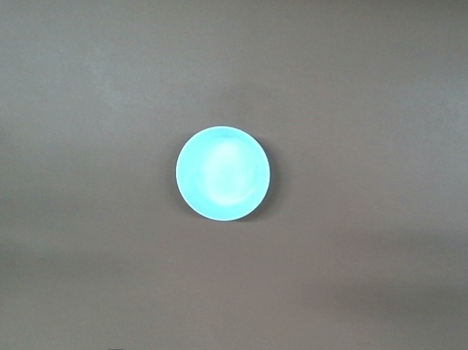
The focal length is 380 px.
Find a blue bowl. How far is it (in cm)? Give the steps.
Position in the image: (224, 174)
Edge pixels: (180, 152), (266, 195)
Span in pixels = √((266 − 180)² + (195 − 152)²) = 96 px
Real span ≈ 12.4 cm
Depth = focal length × real span ÷ span in pixels = 380 × 12.4 ÷ 96 = 49.1 cm
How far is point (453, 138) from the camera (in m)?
0.499
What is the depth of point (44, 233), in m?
0.553
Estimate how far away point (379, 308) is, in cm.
55.3
